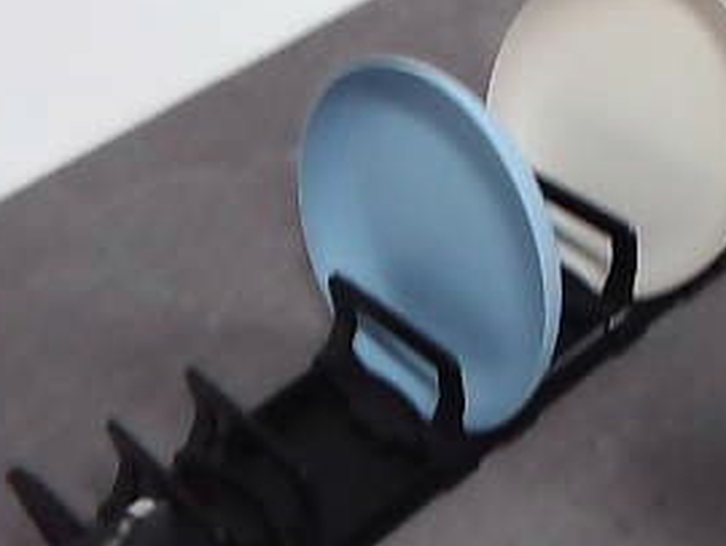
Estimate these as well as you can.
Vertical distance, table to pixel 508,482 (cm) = 0.0
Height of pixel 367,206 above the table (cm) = 9.5
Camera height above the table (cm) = 52.2
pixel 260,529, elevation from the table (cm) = 2.5
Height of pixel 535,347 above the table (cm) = 8.7
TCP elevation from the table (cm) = 41.1
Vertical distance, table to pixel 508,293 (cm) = 9.7
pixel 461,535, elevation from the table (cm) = 0.0
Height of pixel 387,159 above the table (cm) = 12.6
